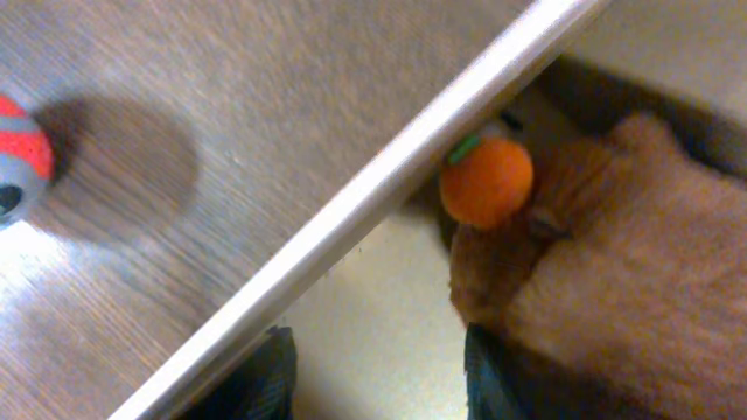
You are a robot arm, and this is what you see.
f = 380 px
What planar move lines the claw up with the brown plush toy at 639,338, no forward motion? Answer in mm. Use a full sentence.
The lateral and vertical move bringing the gripper in line with the brown plush toy at 639,338 is 63 mm to the right and 7 mm up.

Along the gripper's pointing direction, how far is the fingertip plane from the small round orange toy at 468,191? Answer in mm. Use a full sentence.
Counting only the direction the gripper points, the small round orange toy at 468,191 is ahead of the jaw tips by 41 mm.

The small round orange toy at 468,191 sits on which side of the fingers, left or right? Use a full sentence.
The small round orange toy at 468,191 lies to the gripper's right.

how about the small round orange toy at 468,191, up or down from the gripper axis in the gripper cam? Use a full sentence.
In the wrist camera frame, the gripper points at the small round orange toy at 468,191 by going up.

